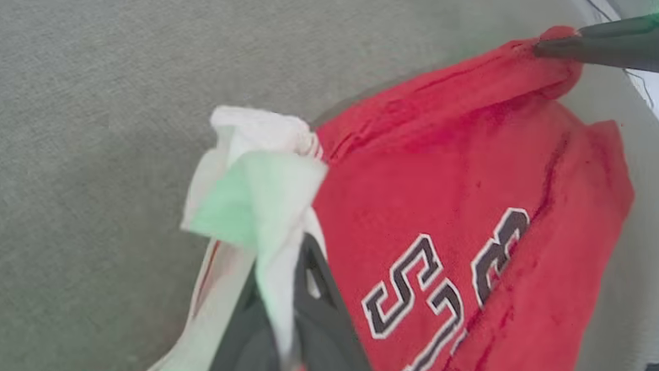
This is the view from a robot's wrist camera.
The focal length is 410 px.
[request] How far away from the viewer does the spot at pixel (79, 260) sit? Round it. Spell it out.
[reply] seventeen centimetres
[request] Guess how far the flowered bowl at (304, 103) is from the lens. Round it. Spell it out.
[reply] not in the image
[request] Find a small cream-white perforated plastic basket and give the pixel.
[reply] no small cream-white perforated plastic basket in this image
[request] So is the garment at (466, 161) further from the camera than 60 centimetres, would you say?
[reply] no
